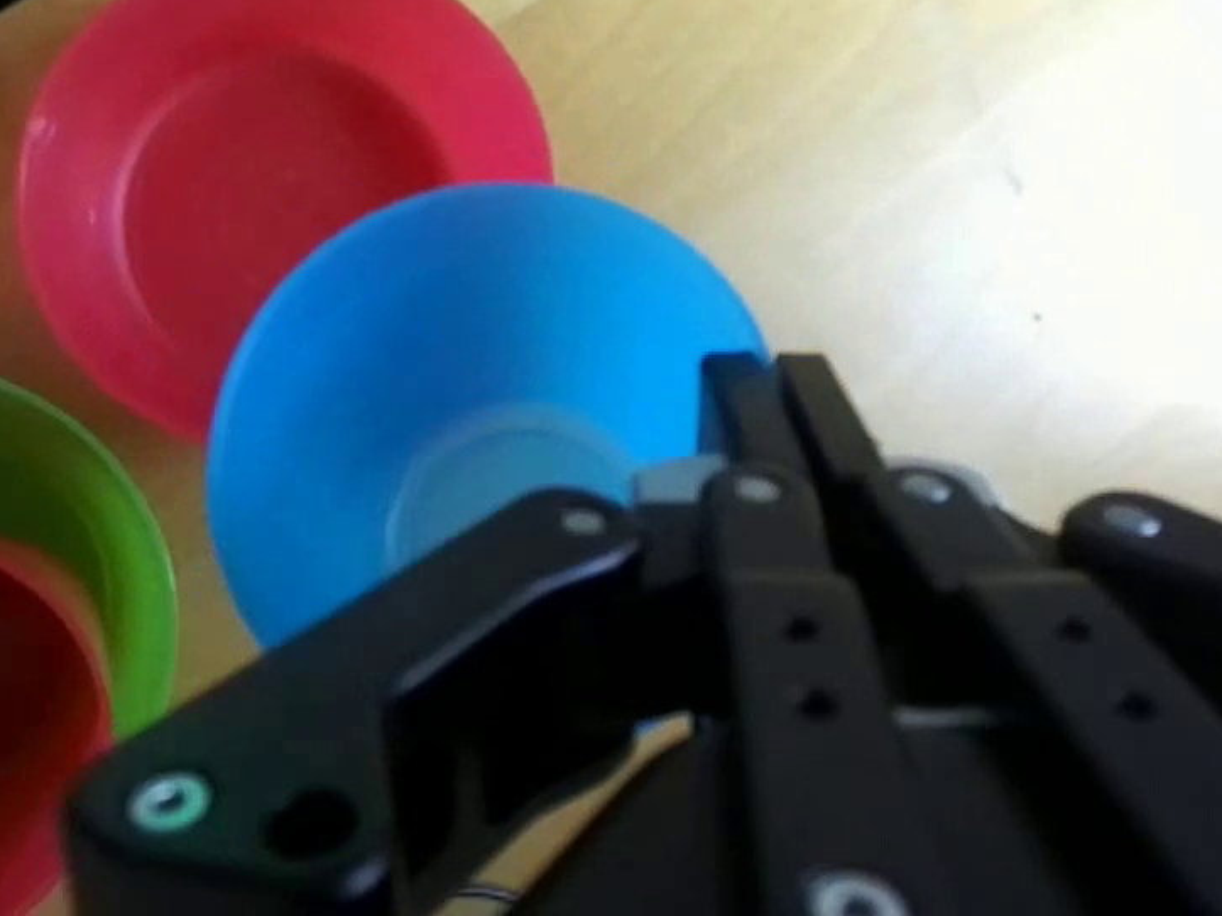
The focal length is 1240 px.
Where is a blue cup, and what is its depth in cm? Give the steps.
Location: (462, 372)
Edge pixels: (206, 476), (715, 269)
Size in the image = √((715 - 206)² + (476 - 269)²) = 549 px
Actual size ≈ 7.9 cm
Distance = focal length × actual size / size in the image = 1240 × 7.9 / 549 = 17.8 cm
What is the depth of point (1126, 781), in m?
0.08
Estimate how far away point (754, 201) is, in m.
0.35
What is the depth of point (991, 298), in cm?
36.3
